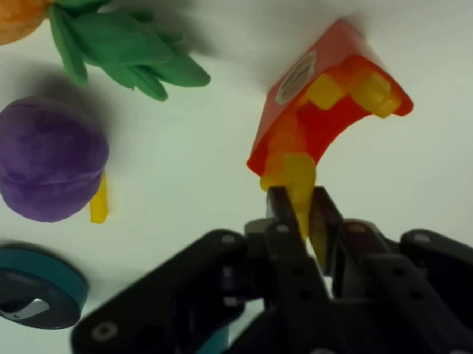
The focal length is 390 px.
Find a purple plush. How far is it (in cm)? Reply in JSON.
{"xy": [49, 159], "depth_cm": 22.0}
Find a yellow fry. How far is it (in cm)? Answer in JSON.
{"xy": [301, 169], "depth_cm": 16.1}
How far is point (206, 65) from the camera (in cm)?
22.6
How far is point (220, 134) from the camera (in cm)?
25.8
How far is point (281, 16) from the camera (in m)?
0.20
